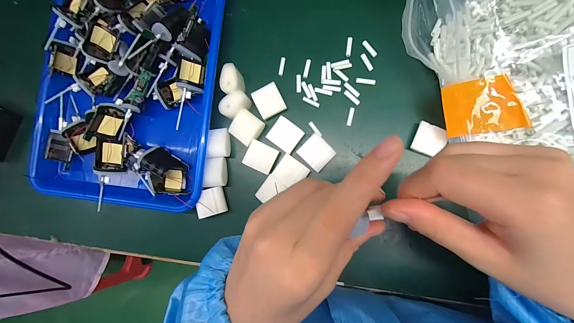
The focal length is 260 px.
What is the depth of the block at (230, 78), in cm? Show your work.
Endpoints: (229, 62), (229, 93)
Real size: about 3.9 cm
Size in the image = 93 - 62 = 31 px
Depth = focal length * real size / size in the image = 260 * 3.9 / 31 = 32.7 cm
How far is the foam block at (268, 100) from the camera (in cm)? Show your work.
Endpoints: (262, 87), (276, 114)
Real size: about 3.8 cm
Size in the image = sqrt((276 - 262)^2 + (114 - 87)^2) = 30 px
Depth = focal length * real size / size in the image = 260 * 3.8 / 30 = 32.9 cm
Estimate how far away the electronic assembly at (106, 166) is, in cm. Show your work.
Endpoints: (102, 138), (100, 211)
Real size: about 9.1 cm
Size in the image = sqrt((102 - 100)^2 + (211 - 138)^2) = 73 px
Depth = focal length * real size / size in the image = 260 * 9.1 / 73 = 32.4 cm
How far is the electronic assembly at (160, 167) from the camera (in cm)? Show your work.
Endpoints: (132, 167), (188, 167)
Real size: about 7.1 cm
Size in the image = 188 - 132 = 56 px
Depth = focal length * real size / size in the image = 260 * 7.1 / 56 = 33.0 cm
